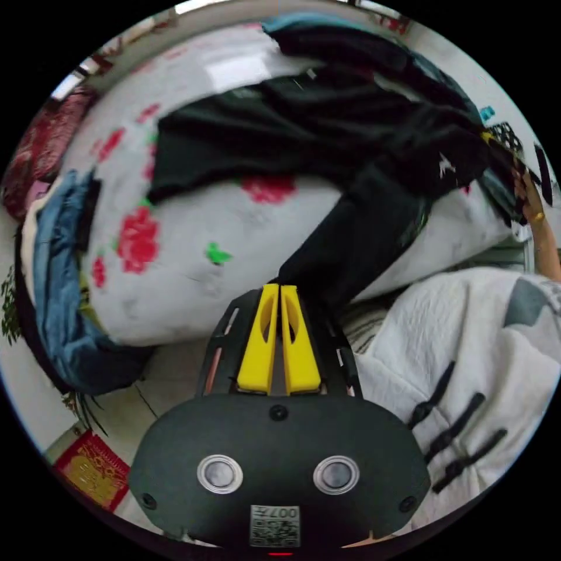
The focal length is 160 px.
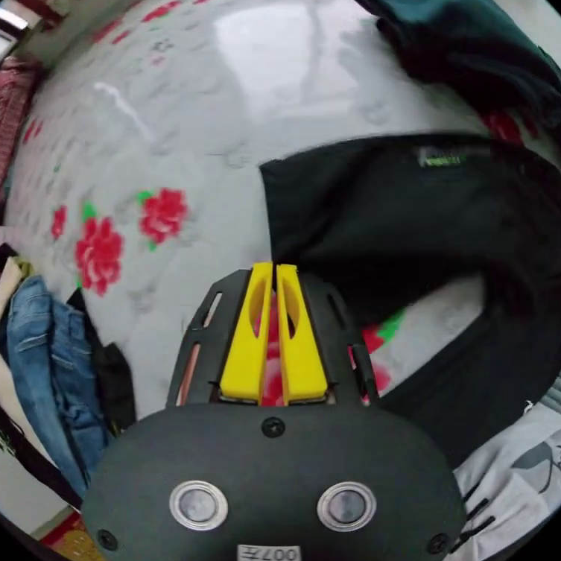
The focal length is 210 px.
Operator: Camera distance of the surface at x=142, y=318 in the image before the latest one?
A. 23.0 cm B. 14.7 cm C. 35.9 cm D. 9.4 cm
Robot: A. 23.0 cm
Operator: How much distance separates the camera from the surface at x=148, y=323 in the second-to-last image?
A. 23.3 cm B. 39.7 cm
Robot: A. 23.3 cm
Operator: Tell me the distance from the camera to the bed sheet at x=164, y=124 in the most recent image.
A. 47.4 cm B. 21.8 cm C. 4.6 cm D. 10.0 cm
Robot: B. 21.8 cm
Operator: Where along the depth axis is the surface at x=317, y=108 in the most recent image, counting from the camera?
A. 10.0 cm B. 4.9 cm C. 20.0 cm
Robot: C. 20.0 cm
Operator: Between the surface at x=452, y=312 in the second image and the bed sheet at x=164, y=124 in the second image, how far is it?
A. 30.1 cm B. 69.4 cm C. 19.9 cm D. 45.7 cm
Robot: D. 45.7 cm
